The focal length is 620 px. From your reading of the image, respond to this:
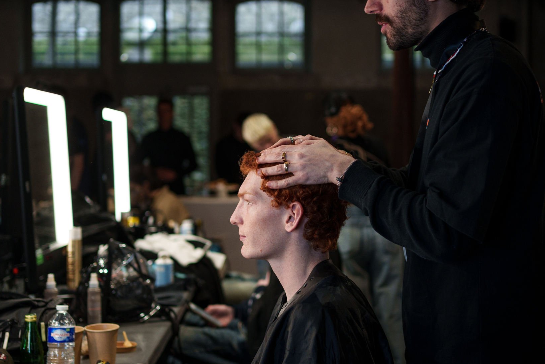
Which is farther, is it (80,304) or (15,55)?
(15,55)

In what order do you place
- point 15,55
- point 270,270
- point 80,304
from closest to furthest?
point 80,304
point 270,270
point 15,55

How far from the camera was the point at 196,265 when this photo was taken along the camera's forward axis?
3.06 metres

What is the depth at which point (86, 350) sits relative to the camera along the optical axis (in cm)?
170

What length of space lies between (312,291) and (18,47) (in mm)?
8995

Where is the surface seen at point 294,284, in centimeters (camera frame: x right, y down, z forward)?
(5, 23, 140)

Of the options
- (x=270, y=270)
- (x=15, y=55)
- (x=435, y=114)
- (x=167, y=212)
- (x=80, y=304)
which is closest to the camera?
(x=435, y=114)

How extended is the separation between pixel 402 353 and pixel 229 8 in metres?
7.26

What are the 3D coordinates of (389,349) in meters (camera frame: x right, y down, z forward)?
(0.24, 0.34, 1.30)

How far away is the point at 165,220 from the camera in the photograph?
452 centimetres

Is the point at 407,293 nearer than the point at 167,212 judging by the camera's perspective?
Yes

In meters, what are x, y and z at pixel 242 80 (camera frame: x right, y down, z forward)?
(-0.46, -1.53, 9.42)

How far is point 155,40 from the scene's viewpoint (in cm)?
936

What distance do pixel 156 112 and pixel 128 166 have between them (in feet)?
20.1

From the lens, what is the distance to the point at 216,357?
2.65 meters

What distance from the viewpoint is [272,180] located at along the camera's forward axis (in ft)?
4.37

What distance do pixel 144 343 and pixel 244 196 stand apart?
0.69m

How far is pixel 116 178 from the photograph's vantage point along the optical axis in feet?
10.1

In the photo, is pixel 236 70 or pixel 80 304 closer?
pixel 80 304

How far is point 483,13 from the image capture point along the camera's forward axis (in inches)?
349

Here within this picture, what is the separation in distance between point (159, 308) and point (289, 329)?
1.05 m

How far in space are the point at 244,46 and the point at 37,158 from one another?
7.77 metres

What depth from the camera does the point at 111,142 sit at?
3.01 metres
